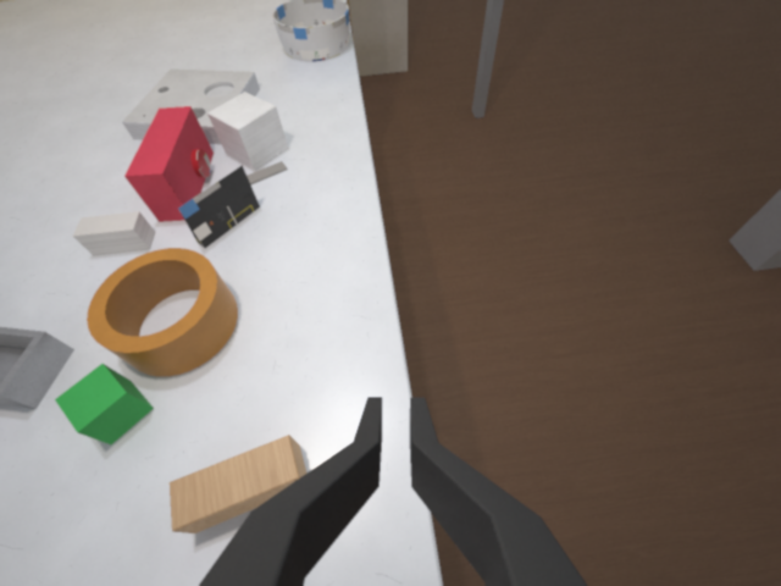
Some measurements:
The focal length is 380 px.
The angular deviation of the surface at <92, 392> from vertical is 90°.
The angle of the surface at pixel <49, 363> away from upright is 0°.
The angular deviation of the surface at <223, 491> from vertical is 90°.
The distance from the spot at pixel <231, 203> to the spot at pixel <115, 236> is 12 cm.
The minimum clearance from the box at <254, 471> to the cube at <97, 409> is 8 cm.
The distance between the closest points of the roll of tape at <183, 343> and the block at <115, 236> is 6 cm.
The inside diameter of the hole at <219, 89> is 4 cm.
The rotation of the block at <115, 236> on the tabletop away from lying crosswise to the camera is 7°.
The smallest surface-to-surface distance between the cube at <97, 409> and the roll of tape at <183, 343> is 1 cm.
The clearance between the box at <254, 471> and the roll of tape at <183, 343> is 10 cm.
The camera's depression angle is 56°.
